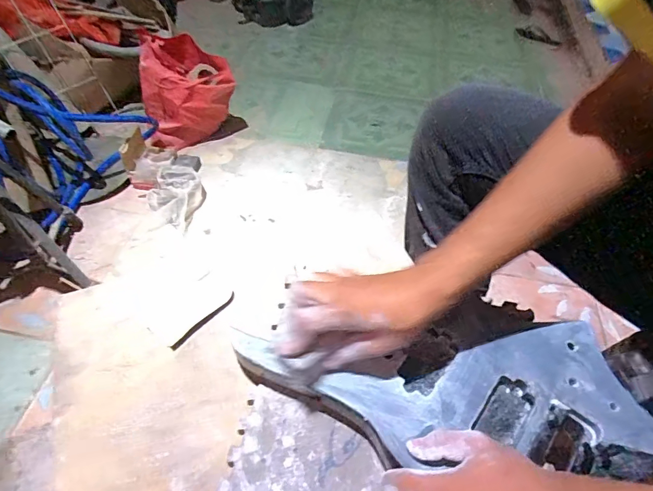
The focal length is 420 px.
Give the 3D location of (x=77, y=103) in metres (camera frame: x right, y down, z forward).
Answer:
(-0.766, -0.438, 1.282)

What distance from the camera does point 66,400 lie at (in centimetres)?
43.5

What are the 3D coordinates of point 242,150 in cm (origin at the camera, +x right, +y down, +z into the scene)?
(-27.2, -30.7, 135.1)

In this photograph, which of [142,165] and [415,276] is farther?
[142,165]

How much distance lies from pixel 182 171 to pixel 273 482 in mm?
961

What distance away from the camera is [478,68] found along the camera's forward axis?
1.871 m

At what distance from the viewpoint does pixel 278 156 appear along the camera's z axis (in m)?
1.301

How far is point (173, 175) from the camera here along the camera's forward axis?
45.12 inches

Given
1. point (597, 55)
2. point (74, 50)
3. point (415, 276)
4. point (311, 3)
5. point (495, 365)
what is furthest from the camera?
point (311, 3)

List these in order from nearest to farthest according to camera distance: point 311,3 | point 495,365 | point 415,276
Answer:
1. point 415,276
2. point 495,365
3. point 311,3

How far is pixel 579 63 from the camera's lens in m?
1.790

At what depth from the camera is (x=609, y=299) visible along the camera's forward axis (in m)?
0.459

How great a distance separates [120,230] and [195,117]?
409 millimetres

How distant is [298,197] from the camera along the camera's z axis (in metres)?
1.213

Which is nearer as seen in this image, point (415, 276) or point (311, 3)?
point (415, 276)

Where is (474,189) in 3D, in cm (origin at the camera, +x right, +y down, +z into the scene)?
(16.6, -6.2, 46.7)

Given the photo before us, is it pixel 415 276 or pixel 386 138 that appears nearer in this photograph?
pixel 415 276

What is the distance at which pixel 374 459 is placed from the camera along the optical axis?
0.402 meters

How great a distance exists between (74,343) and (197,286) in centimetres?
56.6

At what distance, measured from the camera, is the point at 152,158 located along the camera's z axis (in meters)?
1.189

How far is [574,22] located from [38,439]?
2.376m

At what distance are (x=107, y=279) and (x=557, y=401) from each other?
0.976 m

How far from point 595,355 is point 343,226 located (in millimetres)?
797
